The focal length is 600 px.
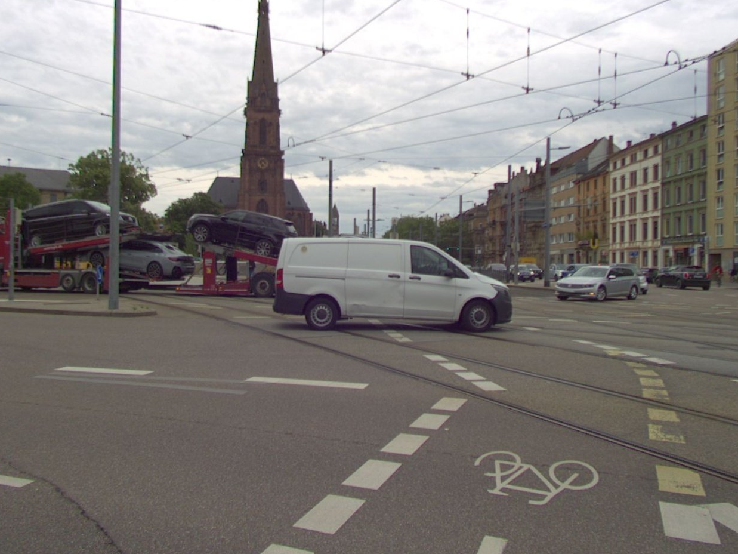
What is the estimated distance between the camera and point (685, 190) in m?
68.5

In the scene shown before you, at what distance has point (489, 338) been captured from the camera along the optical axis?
11.2m

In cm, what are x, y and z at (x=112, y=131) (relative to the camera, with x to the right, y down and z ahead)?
(-665, -364, 1485)

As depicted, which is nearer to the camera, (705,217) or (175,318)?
(175,318)

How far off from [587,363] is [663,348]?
9.47 feet

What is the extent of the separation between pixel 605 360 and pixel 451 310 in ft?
12.5

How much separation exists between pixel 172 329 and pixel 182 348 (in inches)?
110

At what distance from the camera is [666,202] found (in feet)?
239

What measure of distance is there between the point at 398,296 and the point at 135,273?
1568 cm

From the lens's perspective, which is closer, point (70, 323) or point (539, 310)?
point (70, 323)

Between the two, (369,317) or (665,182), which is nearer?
(369,317)

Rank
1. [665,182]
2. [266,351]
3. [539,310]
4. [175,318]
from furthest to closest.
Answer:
[665,182], [539,310], [175,318], [266,351]

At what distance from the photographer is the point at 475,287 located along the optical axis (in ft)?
40.4

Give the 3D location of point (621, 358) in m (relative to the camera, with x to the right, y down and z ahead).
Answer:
(3.68, 1.16, 9.07)

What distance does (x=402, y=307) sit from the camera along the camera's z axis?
12.1 meters

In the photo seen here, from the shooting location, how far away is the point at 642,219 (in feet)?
256

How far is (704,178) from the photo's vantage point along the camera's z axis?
64.8 metres

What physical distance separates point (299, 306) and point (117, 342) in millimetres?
3514

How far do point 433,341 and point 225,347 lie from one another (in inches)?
146

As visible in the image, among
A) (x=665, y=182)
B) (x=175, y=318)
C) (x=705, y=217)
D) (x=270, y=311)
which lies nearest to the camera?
(x=270, y=311)

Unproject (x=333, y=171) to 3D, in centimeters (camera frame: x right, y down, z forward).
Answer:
(-217, -617, 3556)

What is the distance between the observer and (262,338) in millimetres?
10764

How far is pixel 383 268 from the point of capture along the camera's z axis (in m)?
12.0
